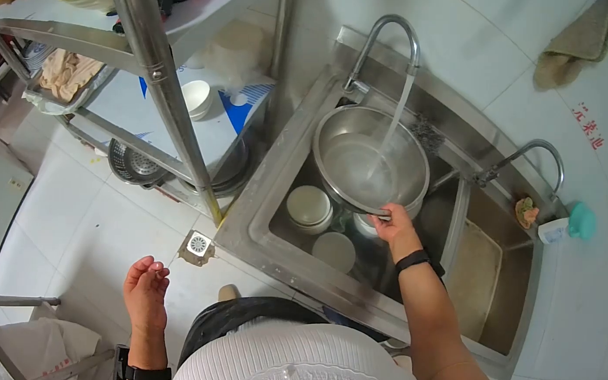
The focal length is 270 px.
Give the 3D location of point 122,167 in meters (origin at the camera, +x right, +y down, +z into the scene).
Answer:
(-0.799, -0.113, 0.996)

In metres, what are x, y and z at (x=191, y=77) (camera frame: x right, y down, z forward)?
(-0.371, -0.394, 0.802)

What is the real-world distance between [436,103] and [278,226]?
57.1cm

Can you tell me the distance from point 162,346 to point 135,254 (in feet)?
3.399

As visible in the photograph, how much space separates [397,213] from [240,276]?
0.935 m

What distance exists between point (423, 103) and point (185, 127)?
0.566 m

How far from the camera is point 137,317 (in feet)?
0.960

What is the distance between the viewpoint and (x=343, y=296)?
0.496 m

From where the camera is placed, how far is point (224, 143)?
74.0cm

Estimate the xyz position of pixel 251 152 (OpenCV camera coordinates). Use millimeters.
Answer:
(-219, -161, 1106)

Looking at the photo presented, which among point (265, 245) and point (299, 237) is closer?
point (265, 245)

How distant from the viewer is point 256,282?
1.226m

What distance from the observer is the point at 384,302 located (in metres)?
0.622

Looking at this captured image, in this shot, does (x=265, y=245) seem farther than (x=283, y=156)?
No

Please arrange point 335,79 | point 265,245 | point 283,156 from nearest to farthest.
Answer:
point 265,245 → point 283,156 → point 335,79

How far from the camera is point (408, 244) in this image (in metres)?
0.454

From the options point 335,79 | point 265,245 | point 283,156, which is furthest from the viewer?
point 335,79

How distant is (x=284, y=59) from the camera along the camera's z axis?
79.8 cm

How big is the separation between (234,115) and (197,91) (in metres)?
0.151

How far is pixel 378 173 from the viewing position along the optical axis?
70.8cm

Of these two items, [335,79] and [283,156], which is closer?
[283,156]

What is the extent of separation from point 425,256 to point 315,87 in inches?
18.86

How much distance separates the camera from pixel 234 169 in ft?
3.454
